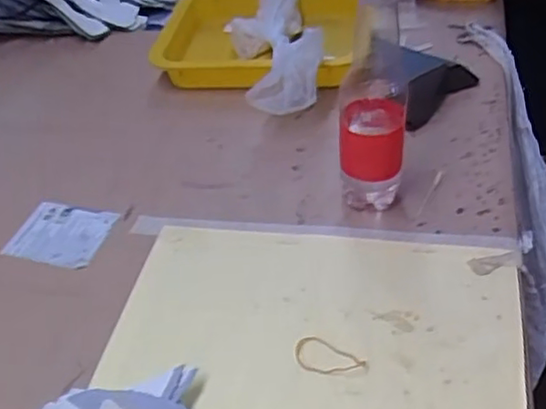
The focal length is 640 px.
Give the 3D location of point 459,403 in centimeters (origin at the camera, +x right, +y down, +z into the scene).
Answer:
(12.9, 13.7, 42.8)

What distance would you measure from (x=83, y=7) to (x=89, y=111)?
233mm

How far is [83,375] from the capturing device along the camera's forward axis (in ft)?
1.575

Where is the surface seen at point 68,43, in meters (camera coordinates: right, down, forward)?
(-0.268, -0.211, 0.865)

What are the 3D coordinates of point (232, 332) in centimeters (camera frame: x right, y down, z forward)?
(-3.1, 10.0, 49.3)

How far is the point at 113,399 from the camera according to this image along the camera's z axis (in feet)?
1.357

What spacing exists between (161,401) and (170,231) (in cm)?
18.7

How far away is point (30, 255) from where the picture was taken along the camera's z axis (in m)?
0.573

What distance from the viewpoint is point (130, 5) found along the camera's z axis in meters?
0.935

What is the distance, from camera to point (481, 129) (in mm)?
648

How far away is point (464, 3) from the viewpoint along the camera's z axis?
36.54 inches

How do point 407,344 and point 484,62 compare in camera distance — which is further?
point 484,62

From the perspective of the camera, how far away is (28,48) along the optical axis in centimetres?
86.6

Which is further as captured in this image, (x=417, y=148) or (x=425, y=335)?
(x=417, y=148)

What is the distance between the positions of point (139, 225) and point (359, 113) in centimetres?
22.3

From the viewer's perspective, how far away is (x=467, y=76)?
0.703m

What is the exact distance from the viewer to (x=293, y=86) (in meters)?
0.667

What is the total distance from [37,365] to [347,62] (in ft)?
1.468

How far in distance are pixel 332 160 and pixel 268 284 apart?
16.3 centimetres

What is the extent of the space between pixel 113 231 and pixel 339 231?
20.5 cm

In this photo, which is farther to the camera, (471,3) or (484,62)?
(471,3)

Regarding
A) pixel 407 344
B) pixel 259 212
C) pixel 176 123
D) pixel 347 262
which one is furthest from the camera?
pixel 176 123

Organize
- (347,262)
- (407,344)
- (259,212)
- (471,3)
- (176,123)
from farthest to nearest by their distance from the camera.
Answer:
(471,3) → (176,123) → (259,212) → (347,262) → (407,344)
